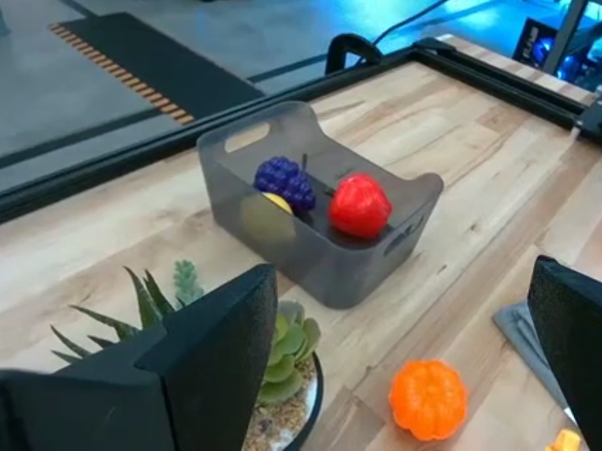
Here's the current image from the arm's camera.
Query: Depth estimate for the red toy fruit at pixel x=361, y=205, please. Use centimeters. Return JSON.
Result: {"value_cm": 42.0}
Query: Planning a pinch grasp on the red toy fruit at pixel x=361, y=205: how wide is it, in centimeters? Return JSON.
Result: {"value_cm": 5.4}
